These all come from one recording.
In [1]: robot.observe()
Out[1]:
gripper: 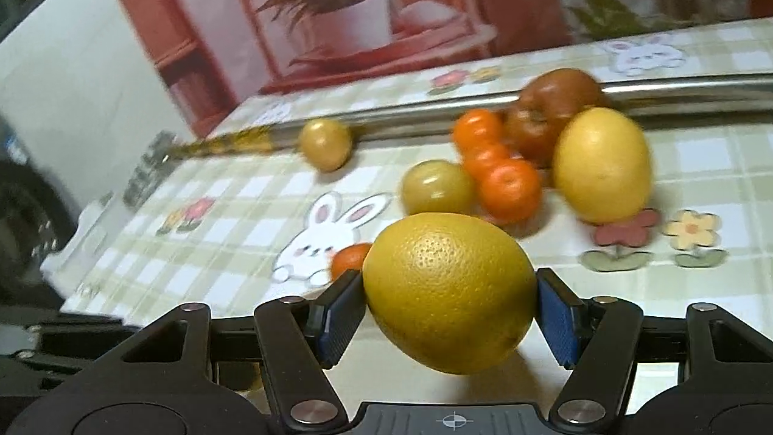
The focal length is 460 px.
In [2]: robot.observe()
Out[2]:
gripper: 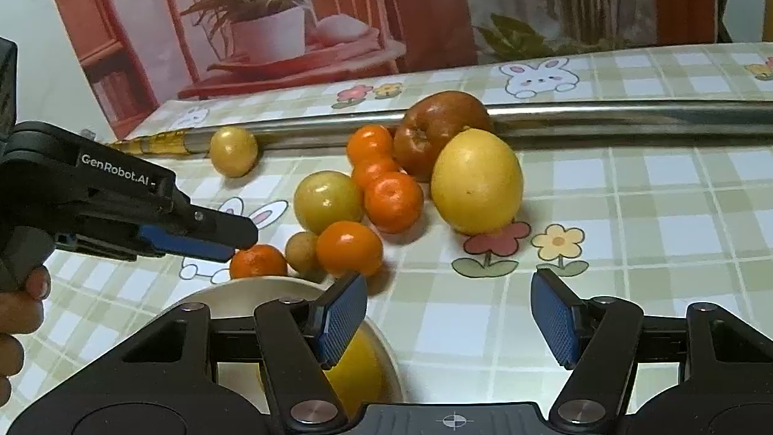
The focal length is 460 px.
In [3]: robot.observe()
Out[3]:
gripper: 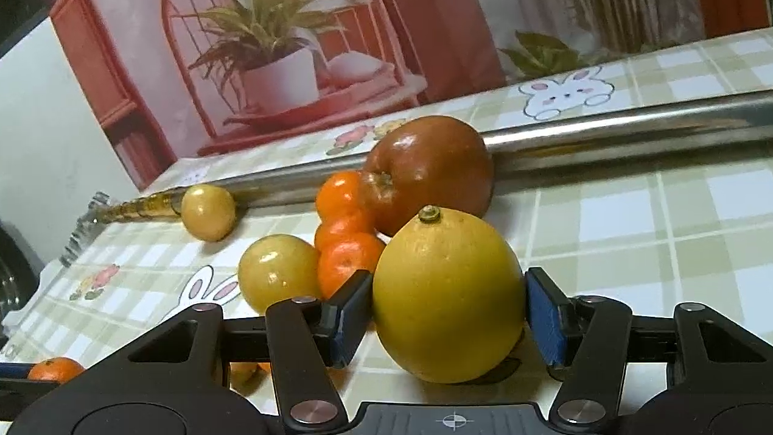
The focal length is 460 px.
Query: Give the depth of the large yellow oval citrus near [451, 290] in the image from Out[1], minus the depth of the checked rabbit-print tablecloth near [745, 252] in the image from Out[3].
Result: -40 mm.
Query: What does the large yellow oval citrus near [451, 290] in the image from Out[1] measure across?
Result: 52 mm.
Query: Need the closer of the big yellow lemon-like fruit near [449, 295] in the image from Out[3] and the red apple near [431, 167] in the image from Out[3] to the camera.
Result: The big yellow lemon-like fruit.
